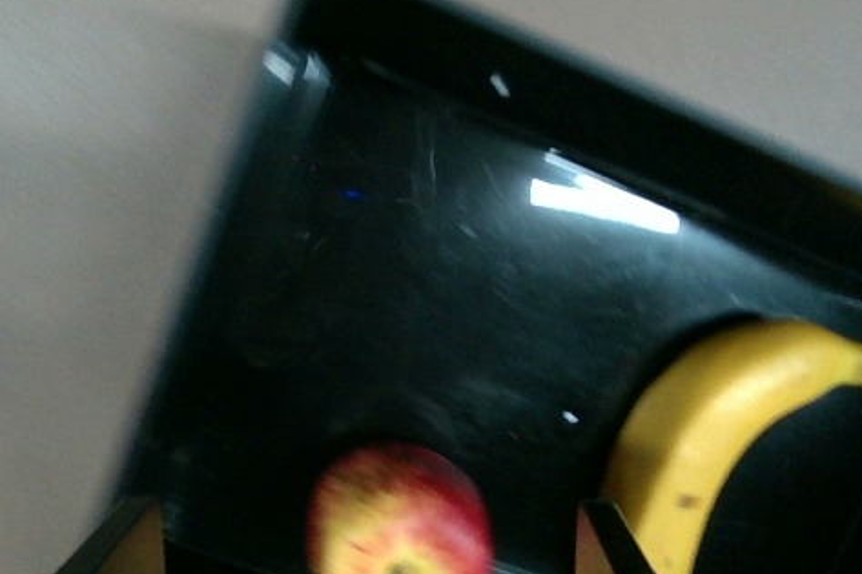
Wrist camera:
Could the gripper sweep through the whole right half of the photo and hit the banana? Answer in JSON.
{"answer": "yes"}
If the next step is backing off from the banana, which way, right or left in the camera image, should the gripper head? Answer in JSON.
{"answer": "left"}
